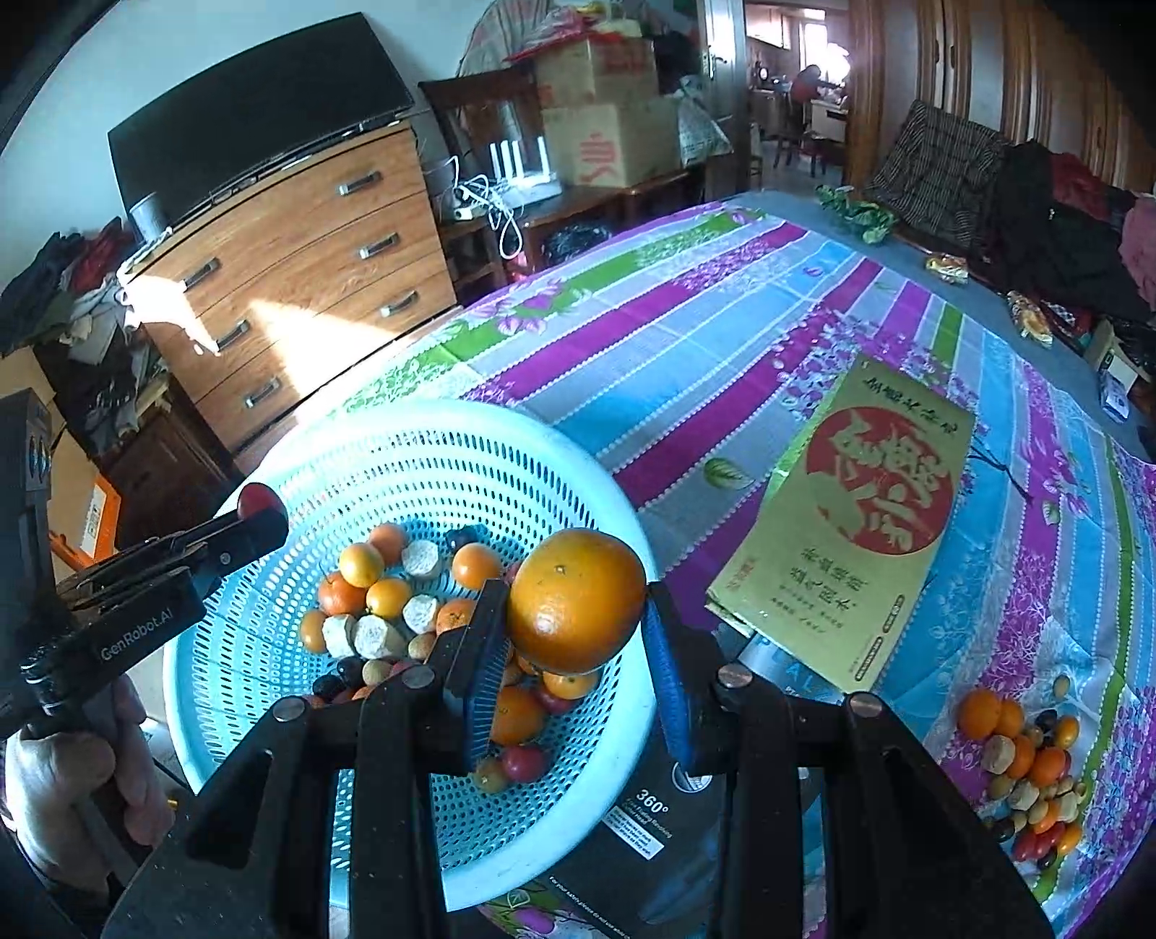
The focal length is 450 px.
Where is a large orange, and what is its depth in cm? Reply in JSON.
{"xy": [579, 588], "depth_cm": 10.1}
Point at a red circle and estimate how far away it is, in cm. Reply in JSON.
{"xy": [881, 484], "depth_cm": 24.6}
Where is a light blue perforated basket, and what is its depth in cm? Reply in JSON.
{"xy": [431, 467], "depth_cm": 35.1}
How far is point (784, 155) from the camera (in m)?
3.06
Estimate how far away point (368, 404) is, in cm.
49.4
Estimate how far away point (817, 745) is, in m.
0.06
